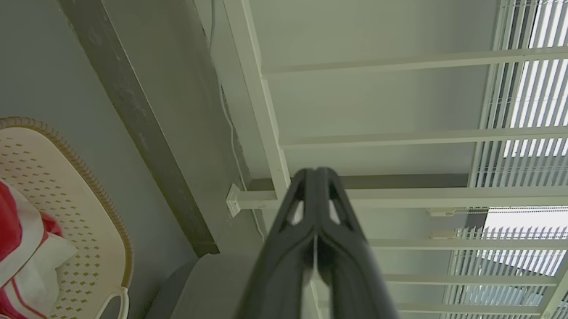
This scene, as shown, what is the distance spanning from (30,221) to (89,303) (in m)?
0.14

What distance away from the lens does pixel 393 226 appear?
1.20m

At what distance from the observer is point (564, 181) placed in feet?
2.94

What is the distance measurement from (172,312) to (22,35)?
20.74 inches

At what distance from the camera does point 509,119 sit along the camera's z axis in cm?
78.8

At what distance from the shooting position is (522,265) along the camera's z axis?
1.09 m

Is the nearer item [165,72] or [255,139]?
[165,72]

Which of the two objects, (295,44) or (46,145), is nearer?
(46,145)

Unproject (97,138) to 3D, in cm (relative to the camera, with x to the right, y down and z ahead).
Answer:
(-33.9, -3.9, 66.2)

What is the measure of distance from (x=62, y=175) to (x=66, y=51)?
10.35 inches

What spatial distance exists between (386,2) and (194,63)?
49.4 centimetres

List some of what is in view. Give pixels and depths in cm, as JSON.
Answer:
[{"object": "basket", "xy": [78, 214], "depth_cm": 50.2}]

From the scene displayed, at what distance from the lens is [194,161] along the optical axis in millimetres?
856

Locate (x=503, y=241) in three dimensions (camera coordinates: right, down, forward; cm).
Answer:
(64.6, 24.0, 100.1)

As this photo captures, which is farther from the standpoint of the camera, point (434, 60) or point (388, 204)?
point (388, 204)

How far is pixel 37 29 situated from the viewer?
1.794 ft

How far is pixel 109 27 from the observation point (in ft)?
1.98

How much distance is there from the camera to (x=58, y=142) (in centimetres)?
41.6
